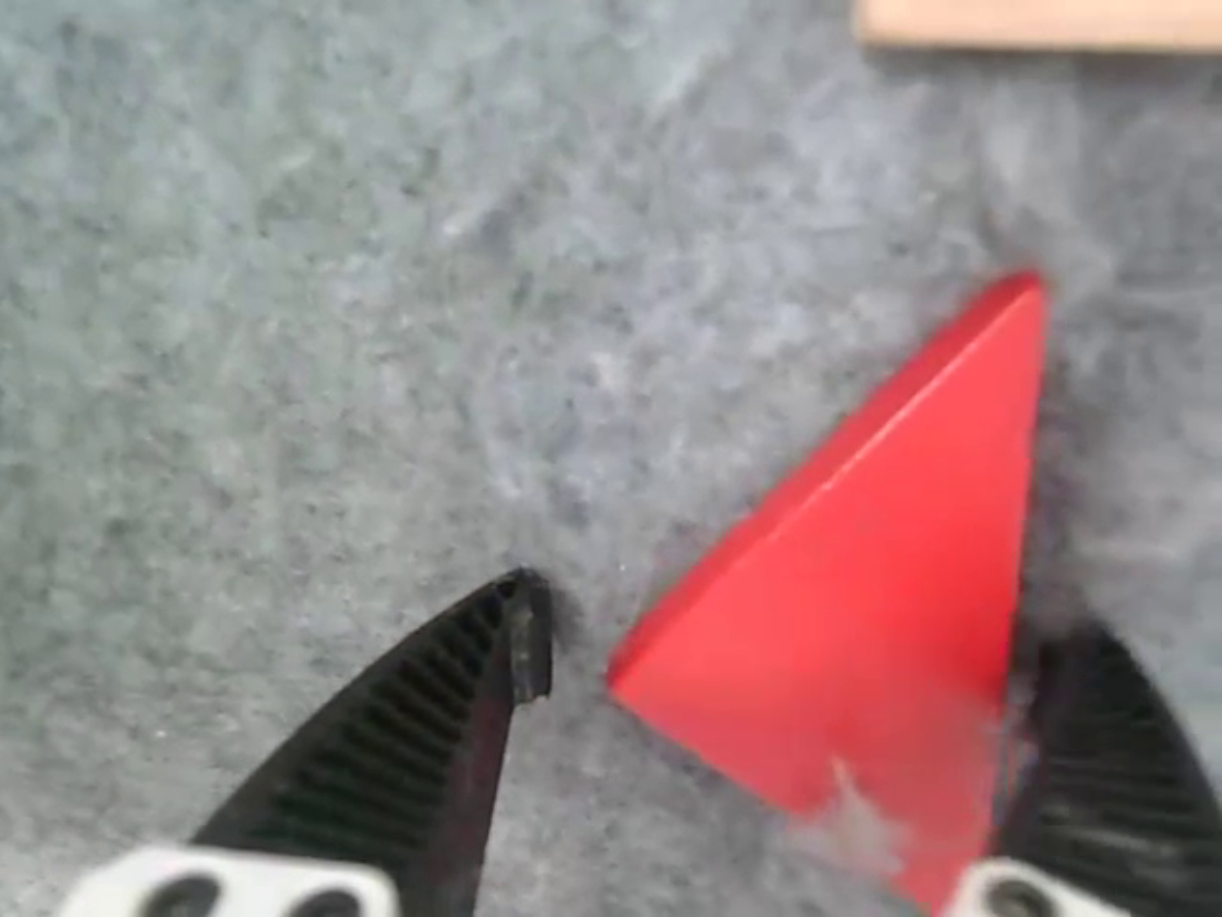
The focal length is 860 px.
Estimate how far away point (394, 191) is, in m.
0.095
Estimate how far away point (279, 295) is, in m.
0.101
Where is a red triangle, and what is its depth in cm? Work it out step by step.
Location: (837, 631)
Edges: (765, 799), (1038, 390)
Apparent span = sqrt((1038 - 765)^2 + (799 - 390)^2) = 492 px
Real span ≈ 6.2 cm
Depth = focal length * real span / apparent span = 860 * 6.2 / 492 = 10.8 cm
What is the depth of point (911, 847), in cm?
11.9
